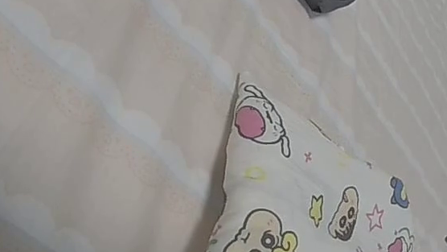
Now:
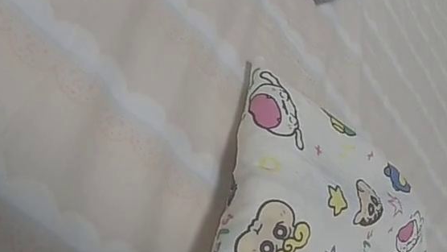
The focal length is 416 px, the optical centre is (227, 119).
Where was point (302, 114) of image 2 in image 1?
[289, 124]
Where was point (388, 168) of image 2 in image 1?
[393, 181]
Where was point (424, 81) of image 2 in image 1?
[419, 92]
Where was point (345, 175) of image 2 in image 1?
[333, 184]
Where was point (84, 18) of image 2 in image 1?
[80, 37]
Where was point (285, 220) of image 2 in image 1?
[273, 228]
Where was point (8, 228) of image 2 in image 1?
[6, 244]
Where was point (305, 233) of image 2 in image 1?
[293, 242]
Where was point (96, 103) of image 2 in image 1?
[92, 121]
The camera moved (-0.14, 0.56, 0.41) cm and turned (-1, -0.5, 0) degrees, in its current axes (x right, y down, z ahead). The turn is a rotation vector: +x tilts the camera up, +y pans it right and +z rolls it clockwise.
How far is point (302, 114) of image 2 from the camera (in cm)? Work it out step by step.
Match in image 1: (289, 124)
Lens distortion: small
Without the rotation = (289, 124) rotated by (1, 0.5, 0) degrees = (293, 117)
Parallax in x = 293 - 302 = -9 px, too small to triangulate
Depth ≈ 27.5 cm
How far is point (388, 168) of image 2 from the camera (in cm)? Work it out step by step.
Match in image 1: (393, 181)
Lens distortion: too large to triangulate
Depth ≈ 35.9 cm
